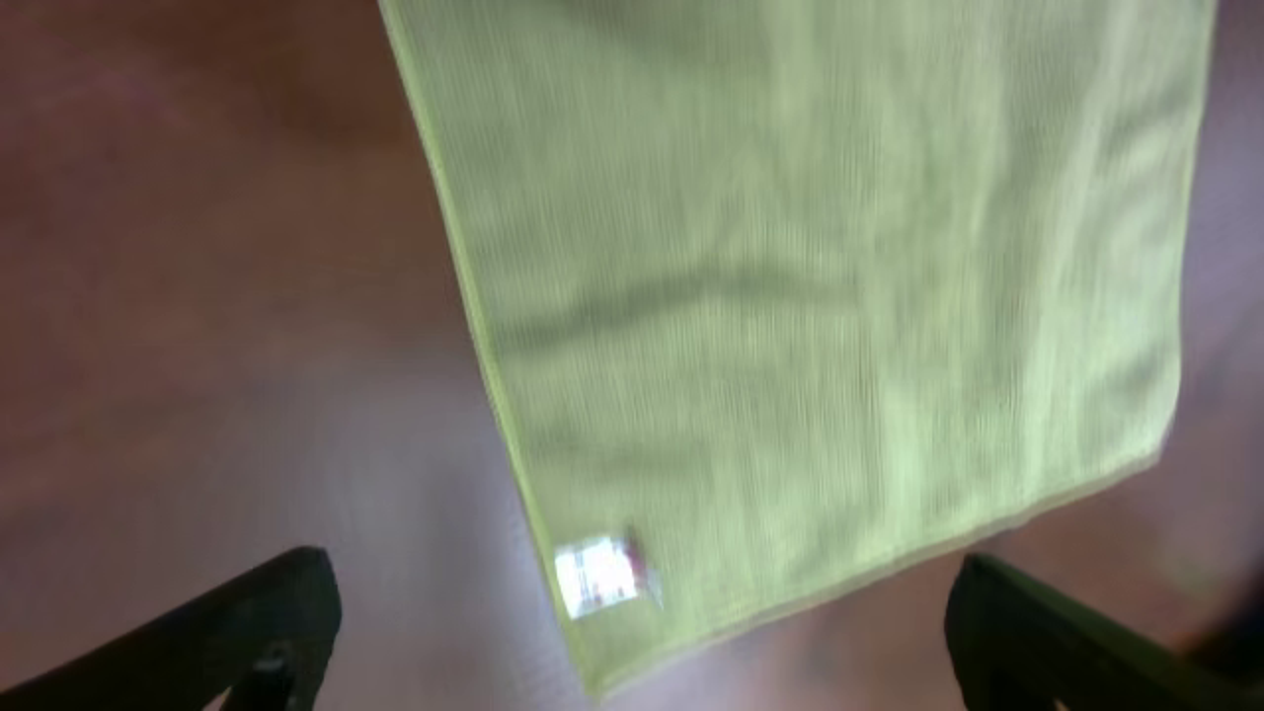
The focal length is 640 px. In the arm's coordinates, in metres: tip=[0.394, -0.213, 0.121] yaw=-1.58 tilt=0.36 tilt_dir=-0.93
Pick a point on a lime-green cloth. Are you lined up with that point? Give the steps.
Lime-green cloth: at (814, 208)
Going straight down, the gripper lands at: (520, 367)
Offset right in the image ≈ 0.105 m
Offset up in the image ≈ 0.053 m
Image right, in the arm's axes = (cos(yaw), sin(yaw)) = (cos(-1.58), sin(-1.58)) = (-0.009, -1.000)
Image up, in the arm's axes = (-sin(yaw), cos(yaw)) = (1.000, -0.009)
Move = offset right × image right + offset up × image up = 0.105 × (-0.009, -1.000) + 0.053 × (1.000, -0.009) = (0.052, -0.105) m
Target = tip + move = (0.394, -0.213) + (0.052, -0.105) = (0.446, -0.318) m
Length of the move = √(0.052² + (-0.105)²) = 0.117 m
Lined up (within 0.02 m)? 0.117 ≥ 0.02, so no
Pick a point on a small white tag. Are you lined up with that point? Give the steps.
Small white tag: at (595, 563)
Going straight down, the gripper lands at: (520, 367)
Offset right in the image ≈ 0.026 m
Offset up in the image ≈ -0.080 m
Image right, in the arm's axes = (cos(yaw), sin(yaw)) = (cos(-1.58), sin(-1.58)) = (-0.009, -1.000)
Image up, in the arm's axes = (-sin(yaw), cos(yaw)) = (1.000, -0.009)
Move = offset right × image right + offset up × image up = 0.026 × (-0.009, -1.000) + (-0.080) × (1.000, -0.009) = (-0.080, -0.025) m
Target = tip + move = (0.394, -0.213) + (-0.080, -0.025) = (0.314, -0.238) m
Length of the move = √((-0.080)² + (-0.025)²) = 0.084 m
Lined up (within 0.02 m)? 0.084 ≥ 0.02, so no
